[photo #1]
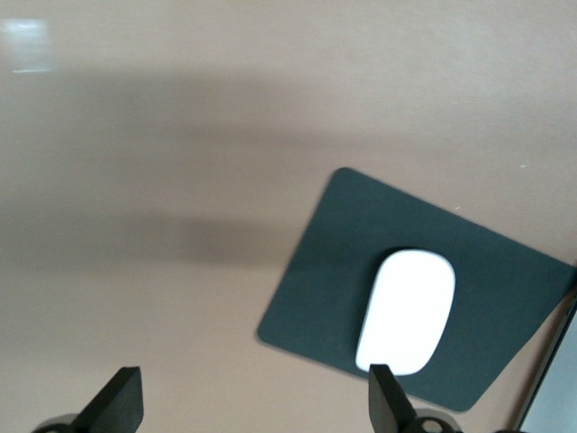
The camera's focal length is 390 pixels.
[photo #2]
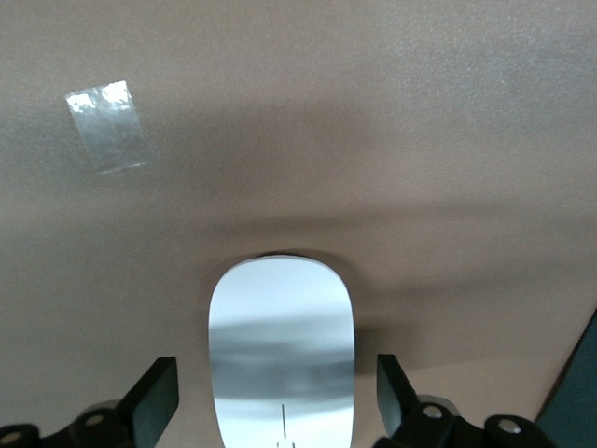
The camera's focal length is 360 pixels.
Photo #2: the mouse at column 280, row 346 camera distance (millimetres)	145
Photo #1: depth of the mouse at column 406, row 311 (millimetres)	283
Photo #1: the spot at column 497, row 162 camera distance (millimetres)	265
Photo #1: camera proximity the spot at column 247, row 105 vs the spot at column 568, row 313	spot at column 247, row 105
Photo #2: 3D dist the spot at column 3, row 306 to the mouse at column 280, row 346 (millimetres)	125
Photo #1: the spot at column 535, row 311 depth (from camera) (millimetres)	303
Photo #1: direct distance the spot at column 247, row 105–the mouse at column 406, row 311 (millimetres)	186
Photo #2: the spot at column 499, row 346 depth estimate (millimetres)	161
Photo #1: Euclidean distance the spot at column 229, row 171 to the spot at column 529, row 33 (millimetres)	207
